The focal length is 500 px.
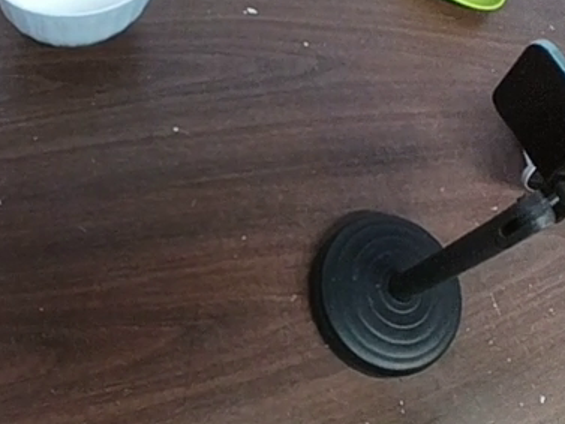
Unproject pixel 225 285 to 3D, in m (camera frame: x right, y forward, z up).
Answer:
(-0.035, 0.310, -0.046)

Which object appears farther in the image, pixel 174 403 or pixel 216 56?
pixel 216 56

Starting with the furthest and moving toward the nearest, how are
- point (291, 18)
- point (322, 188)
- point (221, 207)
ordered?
point (291, 18)
point (322, 188)
point (221, 207)

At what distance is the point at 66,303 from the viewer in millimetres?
275

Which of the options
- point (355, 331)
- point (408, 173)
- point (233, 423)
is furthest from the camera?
point (408, 173)

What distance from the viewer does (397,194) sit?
37.8cm

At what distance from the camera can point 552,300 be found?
1.263ft

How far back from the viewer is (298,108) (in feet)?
1.254

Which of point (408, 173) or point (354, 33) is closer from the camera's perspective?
point (408, 173)

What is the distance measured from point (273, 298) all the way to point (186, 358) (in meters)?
0.067

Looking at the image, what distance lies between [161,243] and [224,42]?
0.178 m

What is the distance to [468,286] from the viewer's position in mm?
363

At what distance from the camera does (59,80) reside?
33.3 cm

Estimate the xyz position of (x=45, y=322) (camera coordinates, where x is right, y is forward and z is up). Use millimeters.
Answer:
(-138, 267, -65)

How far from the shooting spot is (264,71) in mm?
387

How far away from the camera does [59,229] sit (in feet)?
0.956

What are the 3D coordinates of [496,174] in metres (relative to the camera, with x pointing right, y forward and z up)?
(0.190, 0.419, 0.033)

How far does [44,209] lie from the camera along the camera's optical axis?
29.3cm

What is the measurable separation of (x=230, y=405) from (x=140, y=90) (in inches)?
8.84

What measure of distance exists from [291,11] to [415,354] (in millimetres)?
303

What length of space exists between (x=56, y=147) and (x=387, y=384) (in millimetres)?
270

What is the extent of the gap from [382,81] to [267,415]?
0.943ft

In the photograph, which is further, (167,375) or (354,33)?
(354,33)
